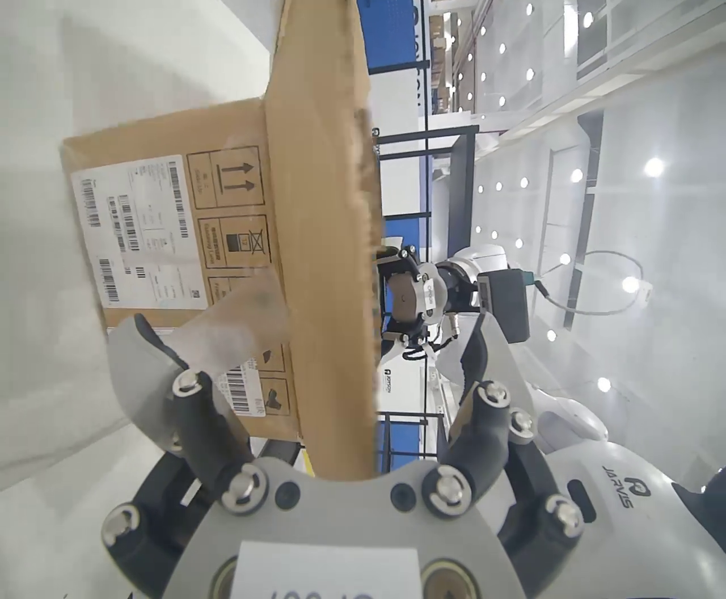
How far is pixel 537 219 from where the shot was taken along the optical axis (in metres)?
4.98

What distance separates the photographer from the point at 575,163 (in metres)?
4.18

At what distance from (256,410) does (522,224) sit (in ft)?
21.11

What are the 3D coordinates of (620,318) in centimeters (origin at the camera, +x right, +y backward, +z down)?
(403.2, -376.2, 20.5)

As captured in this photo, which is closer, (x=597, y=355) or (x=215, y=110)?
(x=215, y=110)

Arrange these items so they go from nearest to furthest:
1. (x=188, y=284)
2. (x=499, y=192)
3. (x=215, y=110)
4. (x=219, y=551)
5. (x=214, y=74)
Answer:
(x=219, y=551) < (x=215, y=110) < (x=188, y=284) < (x=214, y=74) < (x=499, y=192)

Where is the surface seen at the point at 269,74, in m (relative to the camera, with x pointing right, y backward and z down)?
(-0.146, -0.489, -0.431)

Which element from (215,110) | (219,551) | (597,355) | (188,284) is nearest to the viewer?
(219,551)

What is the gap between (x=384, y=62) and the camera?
8.152 feet

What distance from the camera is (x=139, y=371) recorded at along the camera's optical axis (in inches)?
3.15

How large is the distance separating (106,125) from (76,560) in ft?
1.12

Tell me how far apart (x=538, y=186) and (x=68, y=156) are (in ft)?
20.93

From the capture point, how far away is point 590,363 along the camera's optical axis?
4.24 m

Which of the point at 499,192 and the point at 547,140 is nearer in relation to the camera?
the point at 547,140

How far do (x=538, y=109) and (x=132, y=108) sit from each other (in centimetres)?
592.6

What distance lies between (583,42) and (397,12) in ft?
10.25

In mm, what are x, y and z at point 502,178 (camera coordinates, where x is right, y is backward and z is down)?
(3326, -5673, -2688)

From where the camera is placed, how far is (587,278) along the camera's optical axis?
418.5 centimetres

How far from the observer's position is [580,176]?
13.567 ft

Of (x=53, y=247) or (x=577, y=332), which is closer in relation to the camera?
(x=53, y=247)

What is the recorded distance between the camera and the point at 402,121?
8.566 feet

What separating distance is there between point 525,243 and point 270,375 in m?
6.35

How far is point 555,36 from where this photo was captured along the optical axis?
3.66 m
